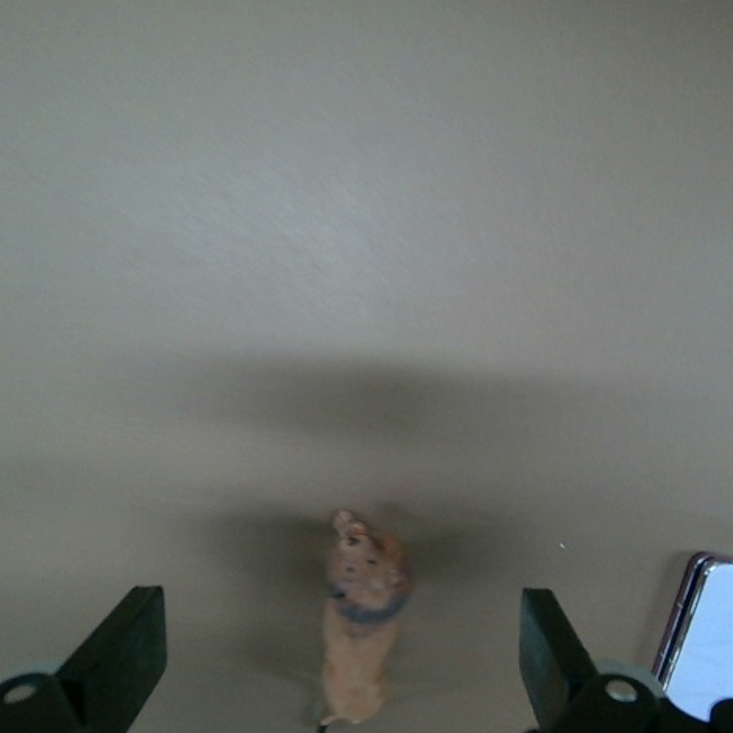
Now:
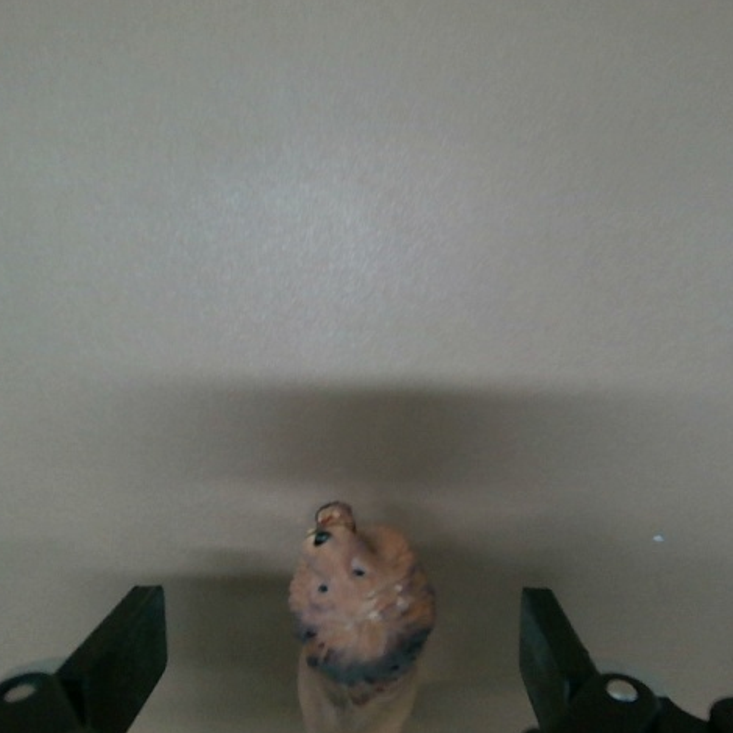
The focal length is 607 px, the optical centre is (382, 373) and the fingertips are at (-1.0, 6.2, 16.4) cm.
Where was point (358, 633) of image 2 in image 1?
[370, 595]
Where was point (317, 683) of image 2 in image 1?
[340, 624]
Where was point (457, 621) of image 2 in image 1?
[425, 595]
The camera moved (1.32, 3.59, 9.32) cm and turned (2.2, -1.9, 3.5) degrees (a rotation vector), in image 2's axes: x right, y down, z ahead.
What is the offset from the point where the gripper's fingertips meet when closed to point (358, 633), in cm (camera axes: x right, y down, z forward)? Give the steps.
Same point in image 1: (370, 595)
Lens distortion: small
Without the rotation = (370, 595) rotated by (-2.2, 1.9, -3.5) degrees = (405, 622)
Shift in x = 405 - 358 = 47 px
Pixels from centre = 405 - 382 = 23 px
Depth = (focal length × move right - pixels from centre × move ahead) / shift = (607 × 1.32 - 23 × 9.32) / 47 = (801.24 - 214.36) / 47 = 586.88 / 47 = 12.5 cm
Right of the camera = (x - centre x) × depth / focal length = (358 - 382) × 12.5 / 607 = -0.5 cm
Down from the camera = (y - centre y) × depth / focal length = (633 - 373) × 12.5 / 607 = 5.4 cm
Offset = (right, down, depth) - fingertips = (-0.5, 5.4, 12.5) - (-1.0, 6.2, 16.4) = (0.5, -0.8, -3.9) cm
If I closed now, would that point be between the fingertips? maybe
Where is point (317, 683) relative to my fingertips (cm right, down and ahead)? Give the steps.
Same point in image 1: (340, 624)
Lens distortion: small
Without the rotation = (340, 624) rotated by (-2.2, 1.9, -3.5) degrees = (376, 653)
Shift in x = 376 - 317 = 59 px
Pixels from centre = 376 - 382 = -6 px
Depth = (focal length × move right - pixels from centre × move ahead) / shift = (607 × 1.32 - (-6) × 9.32) / 59 = (801.24 - (-55.92)) / 59 = 857.16 / 59 = 14.5 cm
Right of the camera = (x - centre x) × depth / focal length = (317 - 382) × 14.5 / 607 = -1.6 cm
Down from the camera = (y - centre y) × depth / focal length = (683 - 373) × 14.5 / 607 = 7.4 cm
Offset = (right, down, depth) - fingertips = (-1.6, 7.4, 14.5) - (-1.0, 6.2, 16.4) = (-0.6, 1.2, -1.9) cm
If I closed now, would that point be between the fingertips? maybe
